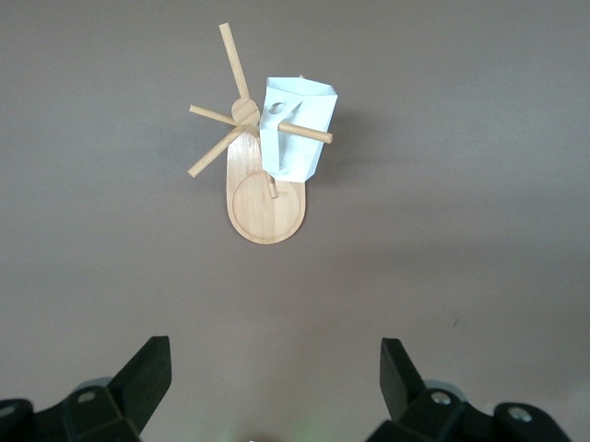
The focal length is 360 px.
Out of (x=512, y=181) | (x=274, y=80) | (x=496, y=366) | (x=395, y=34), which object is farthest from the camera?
(x=496, y=366)

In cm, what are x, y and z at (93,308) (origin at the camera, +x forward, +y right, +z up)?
(66.9, -38.5, -15.9)

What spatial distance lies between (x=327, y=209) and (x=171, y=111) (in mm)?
320

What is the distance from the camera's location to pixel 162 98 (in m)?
0.611

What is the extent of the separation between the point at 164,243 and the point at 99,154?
193mm

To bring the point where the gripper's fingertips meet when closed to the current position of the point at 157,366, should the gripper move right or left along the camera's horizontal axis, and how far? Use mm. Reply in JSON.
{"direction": "left", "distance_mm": 44}

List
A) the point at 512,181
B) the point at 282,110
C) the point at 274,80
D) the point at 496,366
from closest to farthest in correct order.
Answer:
the point at 282,110 < the point at 274,80 < the point at 512,181 < the point at 496,366

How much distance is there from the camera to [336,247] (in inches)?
25.77

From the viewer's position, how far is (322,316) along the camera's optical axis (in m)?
0.676

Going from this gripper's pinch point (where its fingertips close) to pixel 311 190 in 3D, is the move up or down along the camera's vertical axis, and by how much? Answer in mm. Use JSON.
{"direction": "up", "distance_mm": 124}

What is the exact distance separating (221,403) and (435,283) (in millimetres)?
479

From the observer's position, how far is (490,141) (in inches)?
24.75

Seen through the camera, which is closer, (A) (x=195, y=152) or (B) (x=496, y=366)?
(A) (x=195, y=152)

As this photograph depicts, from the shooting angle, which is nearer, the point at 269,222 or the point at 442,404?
the point at 442,404

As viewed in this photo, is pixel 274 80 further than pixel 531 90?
No

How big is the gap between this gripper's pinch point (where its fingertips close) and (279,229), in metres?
0.477

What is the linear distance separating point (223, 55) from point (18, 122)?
373 mm

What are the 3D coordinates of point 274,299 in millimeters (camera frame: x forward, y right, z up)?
(670, -44, -140)

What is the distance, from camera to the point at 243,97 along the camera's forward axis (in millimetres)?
373

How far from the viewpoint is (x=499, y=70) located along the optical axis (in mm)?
610

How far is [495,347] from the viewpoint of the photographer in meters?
0.690

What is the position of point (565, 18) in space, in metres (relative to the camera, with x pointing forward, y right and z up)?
(0.600, 0.452, 0.348)

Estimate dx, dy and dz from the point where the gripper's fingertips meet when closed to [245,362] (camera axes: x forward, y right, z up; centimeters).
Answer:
(52.6, -9.1, -20.4)

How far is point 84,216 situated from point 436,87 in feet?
2.178

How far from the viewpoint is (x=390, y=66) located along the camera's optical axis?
60.7cm

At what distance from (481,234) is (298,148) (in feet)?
1.419

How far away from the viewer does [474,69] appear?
0.610 metres
